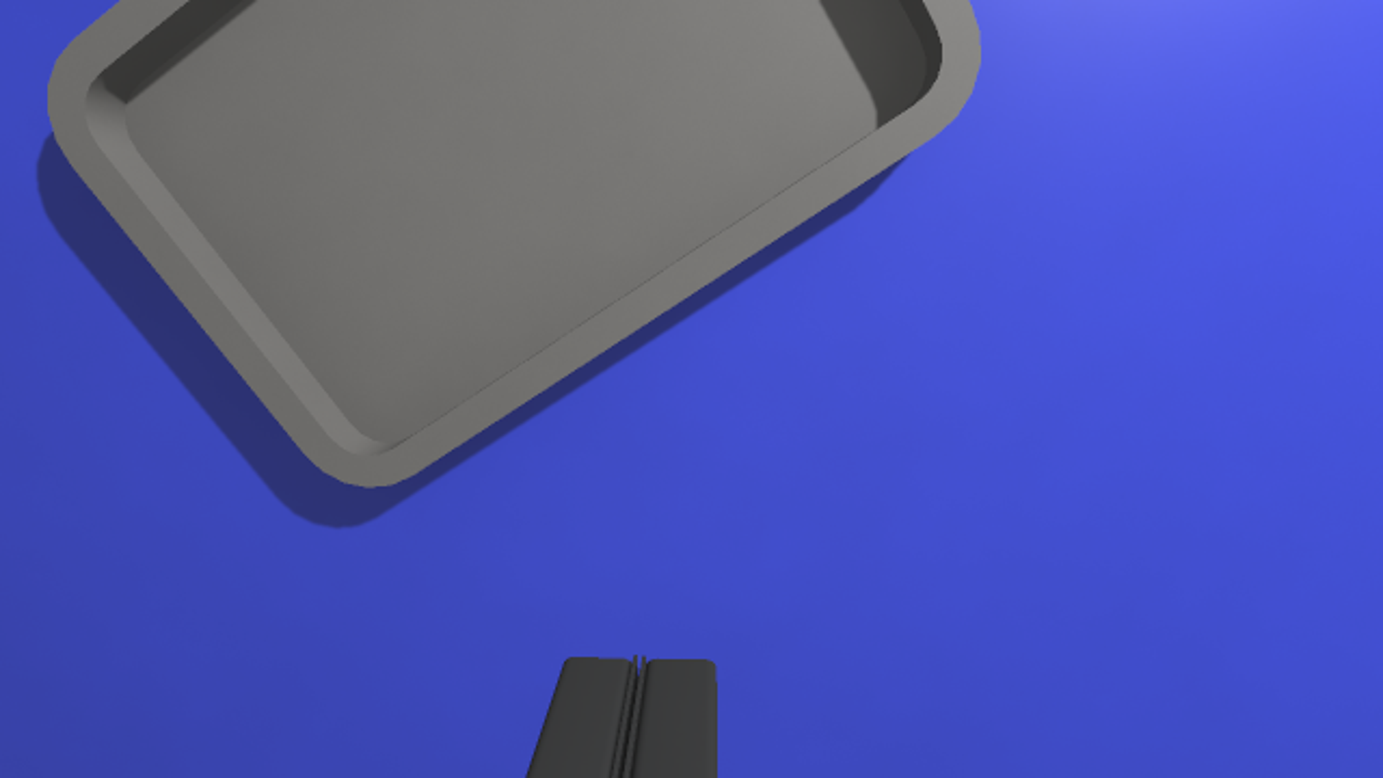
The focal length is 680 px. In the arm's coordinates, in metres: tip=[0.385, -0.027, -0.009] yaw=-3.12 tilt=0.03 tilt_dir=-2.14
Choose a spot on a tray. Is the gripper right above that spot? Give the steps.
Tray: pixel (476, 178)
Going straight down, the gripper lands at: (667, 497)
Gap right in the image ~ -0.044 m
Gap up in the image ~ 0.081 m
Image right, in the arm's axes = (cos(yaw), sin(yaw)) = (cos(-3.12), sin(-3.12)) = (-1.000, -0.022)
Image up, in the arm's axes = (-sin(yaw), cos(yaw)) = (0.022, -1.000)
Move = gap right * image right + gap up * image up = -0.044 * (-1.000, -0.022) + 0.081 * (0.022, -1.000) = (0.046, -0.080) m
New position = tip + move = (0.385, -0.027) + (0.046, -0.080) = (0.431, -0.107) m
Length of the move = sqrt(0.046**2 + (-0.080)**2) = 0.092 m
Lined up (within 0.02 m)? 0.092 >= 0.02, so no
